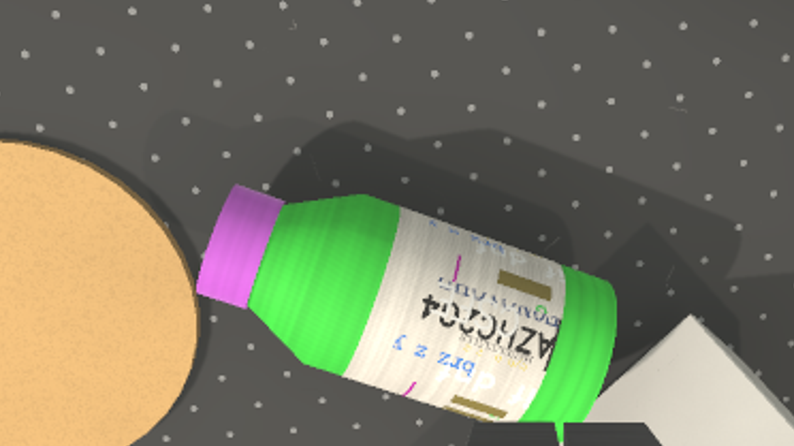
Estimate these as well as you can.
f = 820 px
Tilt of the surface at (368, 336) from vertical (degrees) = 84
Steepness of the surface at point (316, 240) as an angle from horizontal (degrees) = 50
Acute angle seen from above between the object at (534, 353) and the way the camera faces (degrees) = 72
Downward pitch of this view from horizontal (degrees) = 73
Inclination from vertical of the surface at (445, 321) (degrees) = 72
